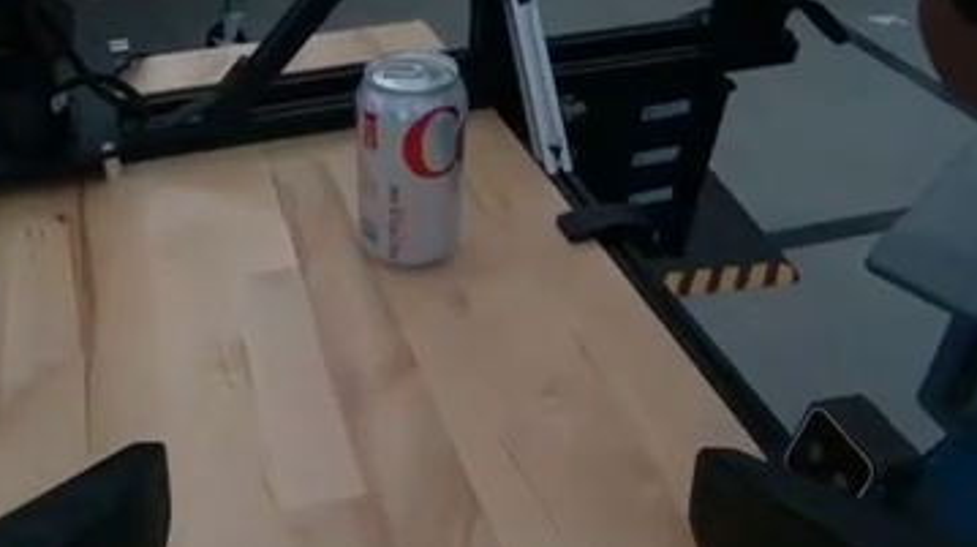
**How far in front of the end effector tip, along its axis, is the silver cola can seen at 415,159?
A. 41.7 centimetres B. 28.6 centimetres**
A.

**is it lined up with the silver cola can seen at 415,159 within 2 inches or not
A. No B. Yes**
B.

